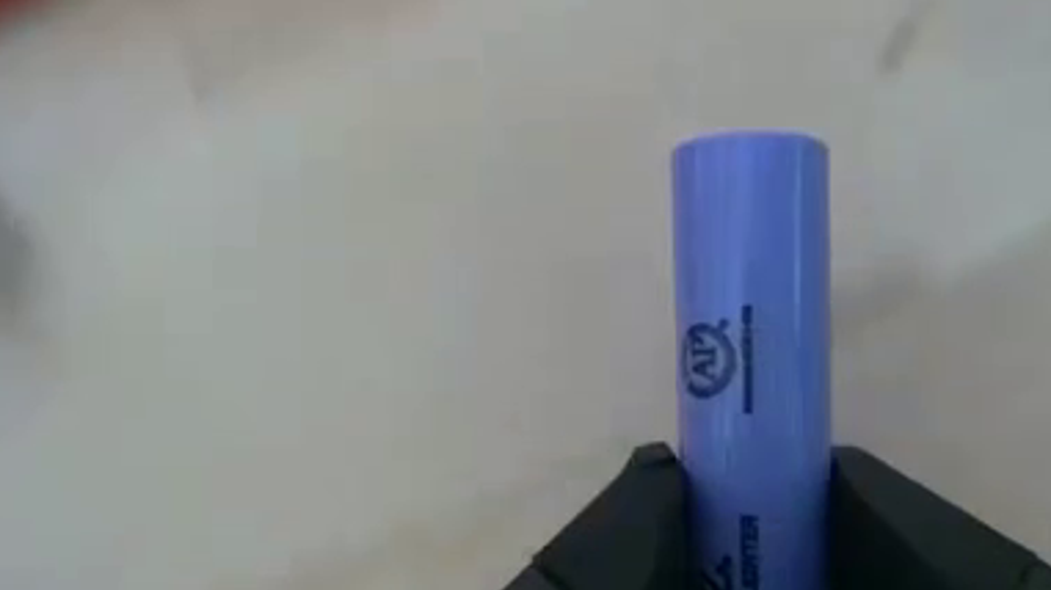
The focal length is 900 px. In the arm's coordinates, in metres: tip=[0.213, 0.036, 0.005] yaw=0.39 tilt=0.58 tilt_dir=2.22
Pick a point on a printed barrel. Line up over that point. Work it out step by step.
Printed barrel: at (735, 550)
Going straight down, the gripper lands at: (743, 479)
Offset right in the image: about 0.000 m
Offset up in the image: about -0.008 m
Image right, in the arm's axes = (cos(yaw), sin(yaw)) = (cos(0.39), sin(0.39)) = (0.925, 0.380)
Image up, in the arm's axes = (-sin(yaw), cos(yaw)) = (-0.380, 0.925)
Move = offset right * image right + offset up * image up = 0.000 * (0.925, 0.380) + (-0.008) * (-0.380, 0.925) = (0.003, -0.007) m
Target = tip + move = (0.213, 0.036) + (0.003, -0.007) = (0.216, 0.029) m
Length of the move = sqrt(0.003^2 + (-0.007)^2) = 0.008 m
Lined up already (within 0.02 m)? 0.008 < 0.02, so yes
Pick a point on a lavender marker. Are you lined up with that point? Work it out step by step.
Lavender marker: at (754, 257)
Going straight down, the gripper lands at: (743, 479)
Offset right in the image: about 0.004 m
Offset up in the image: about 0.022 m
Image right, in the arm's axes = (cos(yaw), sin(yaw)) = (cos(0.39), sin(0.39)) = (0.925, 0.380)
Image up, in the arm's axes = (-sin(yaw), cos(yaw)) = (-0.380, 0.925)
Move = offset right * image right + offset up * image up = 0.004 * (0.925, 0.380) + 0.022 * (-0.380, 0.925) = (-0.005, 0.022) m
Target = tip + move = (0.213, 0.036) + (-0.005, 0.022) = (0.208, 0.058) m
Length of the move = sqrt((-0.005)^2 + 0.022^2) = 0.023 m
Lined up (within 0.02 m)? 0.023 >= 0.02, so no
